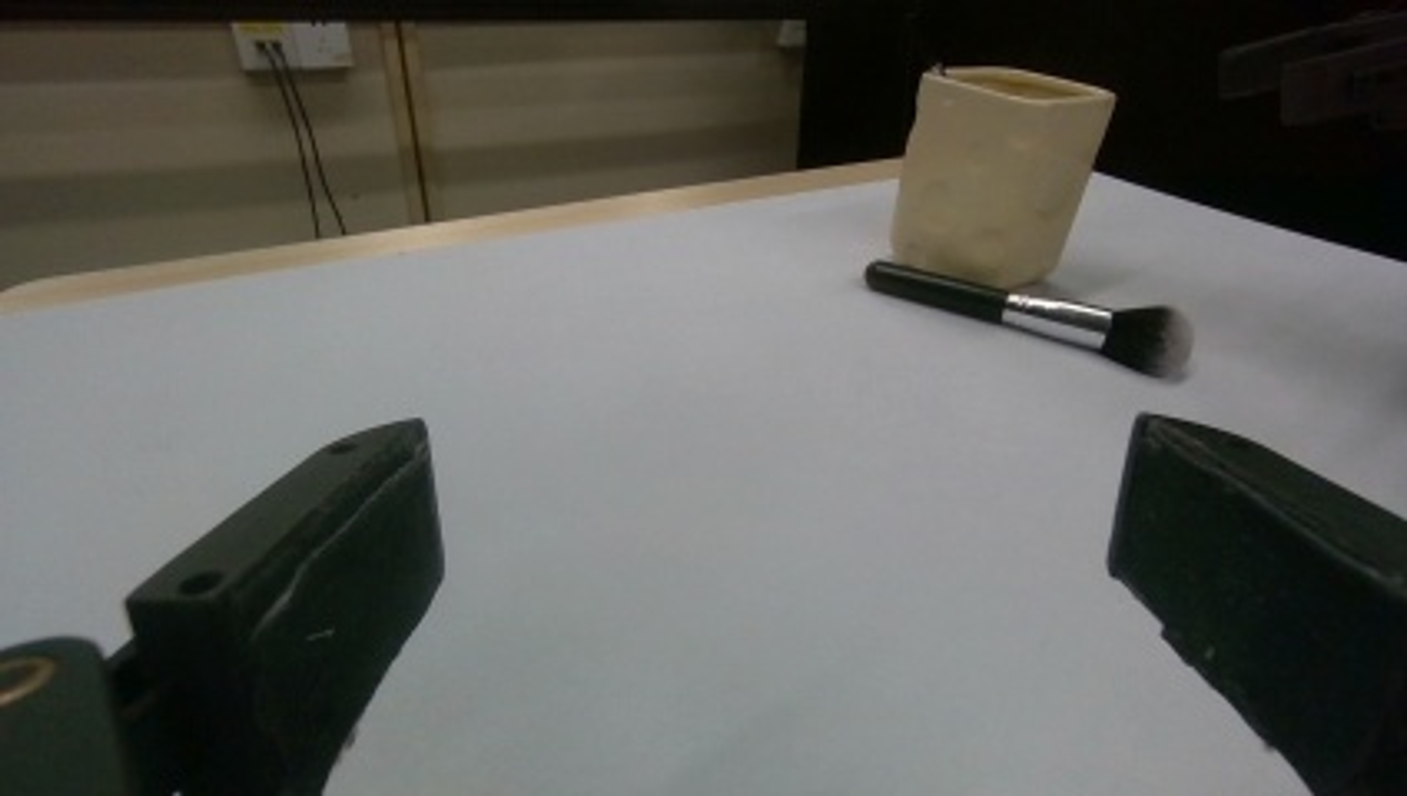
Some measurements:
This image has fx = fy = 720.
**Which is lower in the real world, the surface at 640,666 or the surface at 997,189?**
the surface at 640,666

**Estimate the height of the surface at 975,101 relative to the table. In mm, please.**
104 mm

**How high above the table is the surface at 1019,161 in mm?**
80 mm

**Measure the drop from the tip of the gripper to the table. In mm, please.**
102 mm

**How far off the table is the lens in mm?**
170 mm

